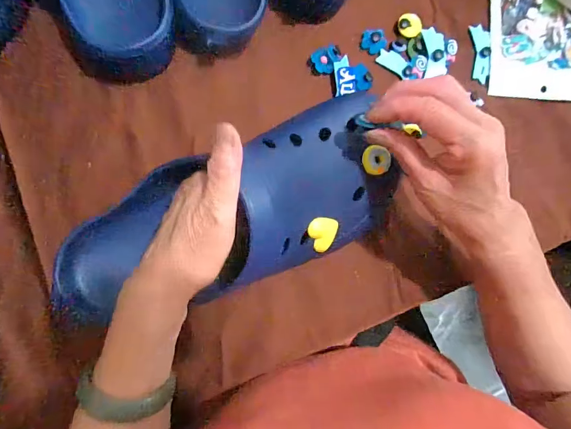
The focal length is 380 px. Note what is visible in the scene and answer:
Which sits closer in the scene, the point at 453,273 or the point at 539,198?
the point at 453,273

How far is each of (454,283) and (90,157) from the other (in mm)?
360

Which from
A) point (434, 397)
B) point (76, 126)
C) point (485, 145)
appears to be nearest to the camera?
point (485, 145)

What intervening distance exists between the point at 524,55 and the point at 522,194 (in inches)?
5.78

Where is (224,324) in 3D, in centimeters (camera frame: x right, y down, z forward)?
(-5.4, 9.7, 33.4)

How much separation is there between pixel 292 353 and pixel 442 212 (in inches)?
7.27

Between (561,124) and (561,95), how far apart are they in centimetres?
3.1

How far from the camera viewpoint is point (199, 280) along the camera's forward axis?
0.241 meters

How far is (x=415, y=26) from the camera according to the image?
1.266 feet

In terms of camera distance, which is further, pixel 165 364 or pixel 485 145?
pixel 165 364

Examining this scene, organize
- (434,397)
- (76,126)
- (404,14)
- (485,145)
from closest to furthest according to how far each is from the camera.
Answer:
(485,145) < (434,397) < (76,126) < (404,14)

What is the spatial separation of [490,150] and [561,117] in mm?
257

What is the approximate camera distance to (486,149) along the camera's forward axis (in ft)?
0.760

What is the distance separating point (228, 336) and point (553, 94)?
41.8 cm

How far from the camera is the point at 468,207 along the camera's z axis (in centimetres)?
25.2

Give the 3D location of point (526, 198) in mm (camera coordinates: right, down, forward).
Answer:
(264, -18, 412)

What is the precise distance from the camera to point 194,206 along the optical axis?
23.8 centimetres

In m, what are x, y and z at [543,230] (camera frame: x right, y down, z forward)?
(0.278, 0.017, 0.407)

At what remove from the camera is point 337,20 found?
388mm

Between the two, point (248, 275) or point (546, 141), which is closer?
point (248, 275)

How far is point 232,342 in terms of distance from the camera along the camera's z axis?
1.100 feet

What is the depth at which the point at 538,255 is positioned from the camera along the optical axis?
288 millimetres

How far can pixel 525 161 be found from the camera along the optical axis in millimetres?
413
